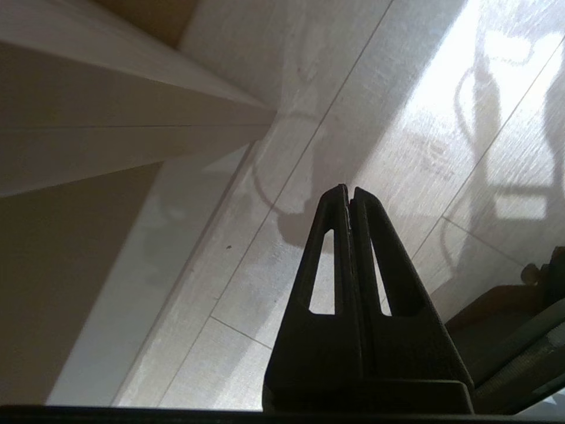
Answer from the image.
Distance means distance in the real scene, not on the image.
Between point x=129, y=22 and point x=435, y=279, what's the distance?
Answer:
~50.5 cm
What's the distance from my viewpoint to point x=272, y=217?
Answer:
Estimated at 51.2 cm.
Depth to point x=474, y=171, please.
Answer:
Roughly 46.9 cm.
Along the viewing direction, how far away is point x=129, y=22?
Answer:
Roughly 46.8 cm from the viewpoint.
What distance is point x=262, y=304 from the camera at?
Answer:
I'd estimate 54.4 cm.
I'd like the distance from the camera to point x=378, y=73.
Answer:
I'd say 45.3 cm.
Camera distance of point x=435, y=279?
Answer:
It's roughly 50.8 cm from the lens.
